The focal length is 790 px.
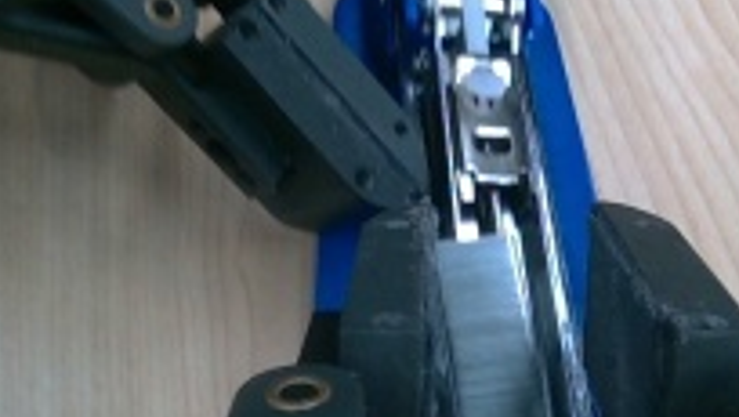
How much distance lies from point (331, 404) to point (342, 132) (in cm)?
5.9

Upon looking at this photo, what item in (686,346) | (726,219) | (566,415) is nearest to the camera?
(686,346)

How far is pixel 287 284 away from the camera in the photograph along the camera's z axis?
0.484ft

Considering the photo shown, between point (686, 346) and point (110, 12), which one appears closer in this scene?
point (686, 346)

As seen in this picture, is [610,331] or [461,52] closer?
[610,331]

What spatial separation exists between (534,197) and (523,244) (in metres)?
0.016

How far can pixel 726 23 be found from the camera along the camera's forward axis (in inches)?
7.48

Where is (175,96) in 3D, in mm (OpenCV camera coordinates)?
(-27, -16, 114)

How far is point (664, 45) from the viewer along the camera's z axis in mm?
184

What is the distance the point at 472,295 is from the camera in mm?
98

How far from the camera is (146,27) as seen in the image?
104 millimetres

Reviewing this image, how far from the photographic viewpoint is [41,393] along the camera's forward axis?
135 millimetres

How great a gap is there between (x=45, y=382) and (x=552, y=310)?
0.087 meters

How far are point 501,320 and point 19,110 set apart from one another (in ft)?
0.363

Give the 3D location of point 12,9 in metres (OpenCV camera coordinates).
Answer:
(-0.043, -0.024, 0.100)

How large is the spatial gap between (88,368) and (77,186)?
36 millimetres

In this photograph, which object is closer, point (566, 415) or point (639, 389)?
point (639, 389)

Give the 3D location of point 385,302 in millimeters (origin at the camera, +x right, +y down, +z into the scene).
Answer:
(2, 9, 74)

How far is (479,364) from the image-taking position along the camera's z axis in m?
0.095

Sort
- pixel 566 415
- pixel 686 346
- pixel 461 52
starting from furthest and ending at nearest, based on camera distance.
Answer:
pixel 461 52 → pixel 566 415 → pixel 686 346

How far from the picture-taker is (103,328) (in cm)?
14.1

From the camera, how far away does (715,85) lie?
18.0 centimetres
